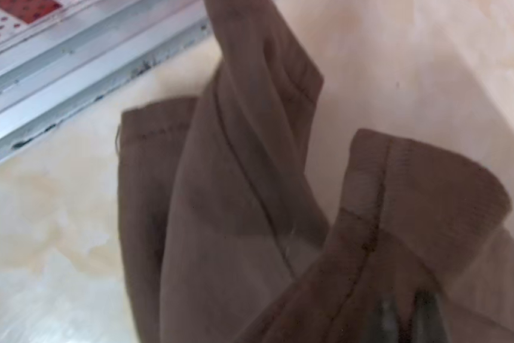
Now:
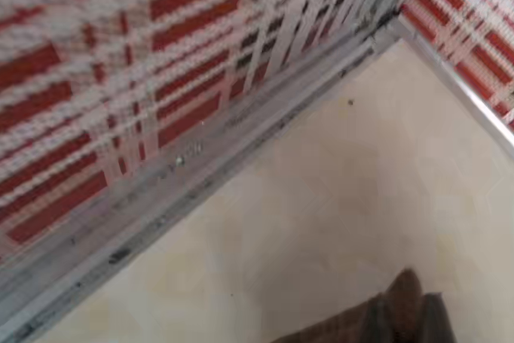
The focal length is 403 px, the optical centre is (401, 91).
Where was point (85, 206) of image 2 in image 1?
out of view
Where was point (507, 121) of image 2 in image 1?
out of view
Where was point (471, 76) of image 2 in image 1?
out of view
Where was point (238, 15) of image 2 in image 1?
out of view
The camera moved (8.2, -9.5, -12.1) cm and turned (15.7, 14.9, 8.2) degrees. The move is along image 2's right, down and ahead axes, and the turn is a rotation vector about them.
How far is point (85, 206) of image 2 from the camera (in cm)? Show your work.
In image 1: out of view, so can't triangulate
Estimated depth: about 34.7 cm
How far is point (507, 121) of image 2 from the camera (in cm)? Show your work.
In image 1: out of view, so can't triangulate
Estimated depth: about 59.0 cm
